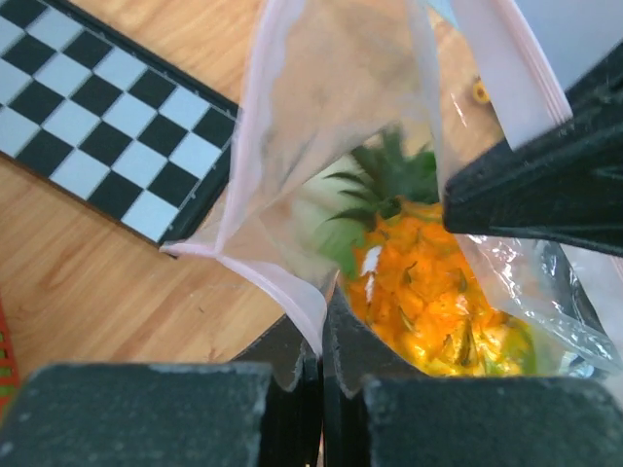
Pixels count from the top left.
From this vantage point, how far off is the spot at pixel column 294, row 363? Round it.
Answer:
approx. 8 centimeters
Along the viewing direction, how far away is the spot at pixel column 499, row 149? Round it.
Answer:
approx. 11 centimeters
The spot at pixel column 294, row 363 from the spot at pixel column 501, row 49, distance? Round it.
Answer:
approx. 8 centimeters
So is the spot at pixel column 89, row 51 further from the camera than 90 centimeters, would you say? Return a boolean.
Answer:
false
